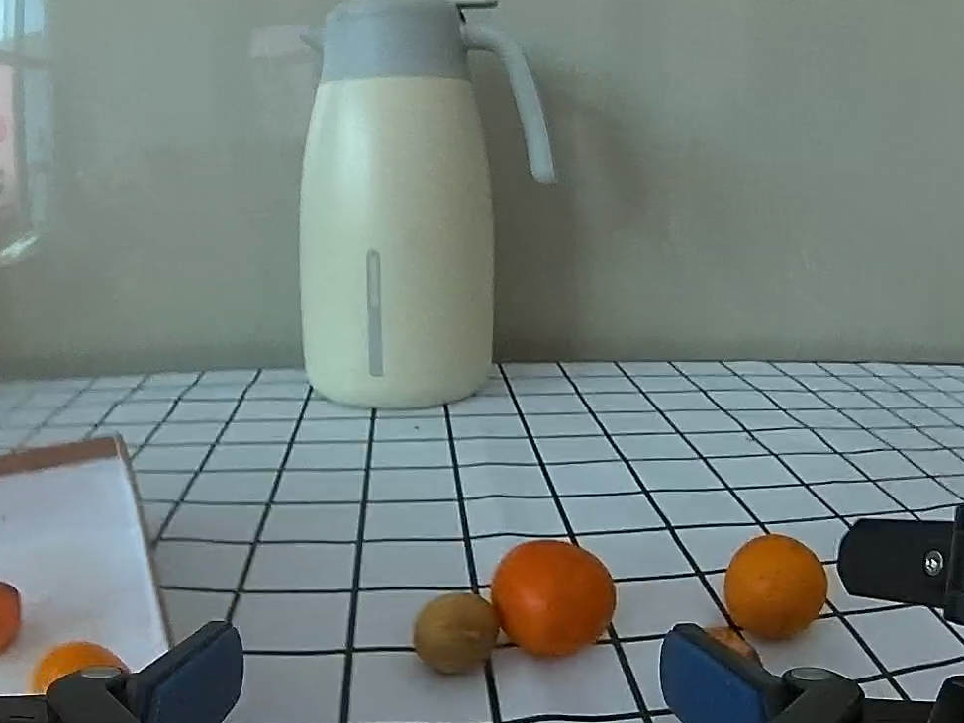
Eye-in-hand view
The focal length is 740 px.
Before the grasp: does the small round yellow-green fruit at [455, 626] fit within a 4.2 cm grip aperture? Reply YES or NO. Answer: YES
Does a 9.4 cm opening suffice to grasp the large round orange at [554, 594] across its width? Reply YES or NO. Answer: YES
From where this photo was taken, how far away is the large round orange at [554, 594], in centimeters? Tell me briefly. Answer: The camera is 23.5 cm from the large round orange at [554, 594].
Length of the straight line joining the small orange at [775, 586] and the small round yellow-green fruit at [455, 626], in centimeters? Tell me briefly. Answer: ~11.3 cm
